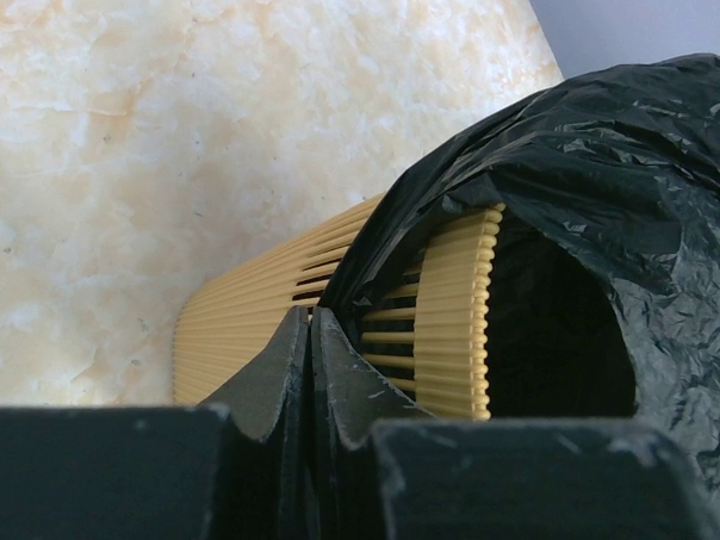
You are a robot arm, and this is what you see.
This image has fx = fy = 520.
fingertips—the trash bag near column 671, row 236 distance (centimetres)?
9
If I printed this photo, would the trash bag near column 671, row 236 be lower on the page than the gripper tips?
no
